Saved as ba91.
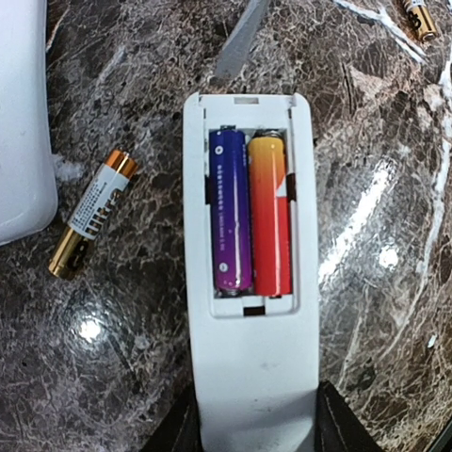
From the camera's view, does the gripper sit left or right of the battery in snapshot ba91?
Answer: right
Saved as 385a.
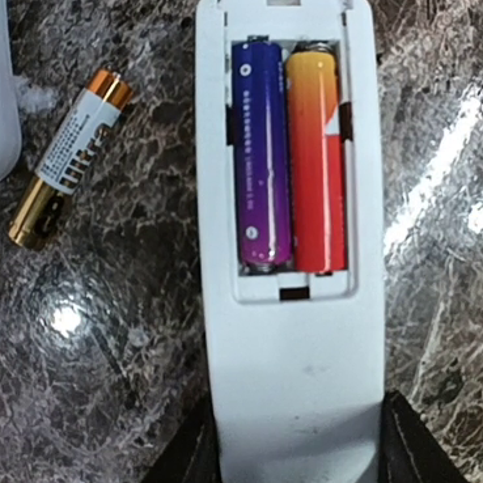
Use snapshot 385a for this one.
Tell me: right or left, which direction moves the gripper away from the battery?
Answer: right
